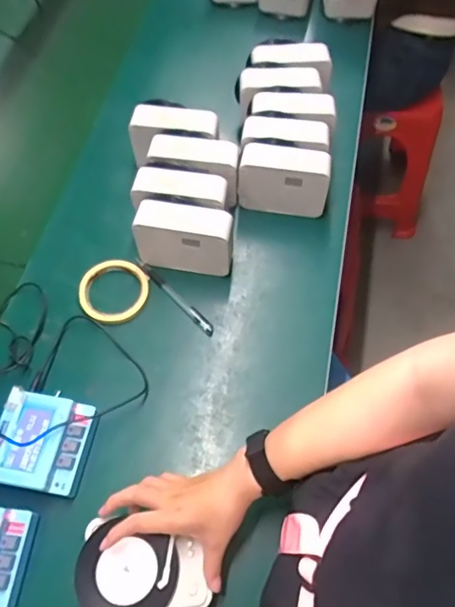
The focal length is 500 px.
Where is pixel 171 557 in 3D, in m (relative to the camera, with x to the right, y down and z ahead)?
(-0.056, 0.257, 0.508)

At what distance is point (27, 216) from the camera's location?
78.4 cm

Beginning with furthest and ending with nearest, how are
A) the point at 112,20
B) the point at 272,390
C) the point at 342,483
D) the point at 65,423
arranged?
1. the point at 112,20
2. the point at 272,390
3. the point at 65,423
4. the point at 342,483

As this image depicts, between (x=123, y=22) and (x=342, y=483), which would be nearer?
(x=342, y=483)

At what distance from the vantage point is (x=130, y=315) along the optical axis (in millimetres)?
673

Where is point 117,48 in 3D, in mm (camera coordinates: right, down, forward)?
(-208, -483, 948)

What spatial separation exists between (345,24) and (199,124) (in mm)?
489

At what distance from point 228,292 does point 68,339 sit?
0.22 m

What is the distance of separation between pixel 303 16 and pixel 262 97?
370 millimetres

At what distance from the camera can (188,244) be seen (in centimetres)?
64.9

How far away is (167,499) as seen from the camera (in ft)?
1.66

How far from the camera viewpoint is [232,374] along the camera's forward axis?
2.119 ft

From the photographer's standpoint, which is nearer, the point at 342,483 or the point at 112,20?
the point at 342,483

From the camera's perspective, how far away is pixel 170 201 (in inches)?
25.69

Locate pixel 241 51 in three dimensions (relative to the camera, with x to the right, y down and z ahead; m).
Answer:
(0.029, -0.508, 0.995)

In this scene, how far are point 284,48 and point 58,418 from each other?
62.2cm

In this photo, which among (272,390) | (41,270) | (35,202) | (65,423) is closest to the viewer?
(65,423)

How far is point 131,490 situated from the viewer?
51.5cm

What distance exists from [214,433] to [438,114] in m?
1.09

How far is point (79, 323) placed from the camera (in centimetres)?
67.0

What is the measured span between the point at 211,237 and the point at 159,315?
0.439 feet

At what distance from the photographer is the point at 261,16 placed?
967 millimetres

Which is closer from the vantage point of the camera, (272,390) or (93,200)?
(272,390)
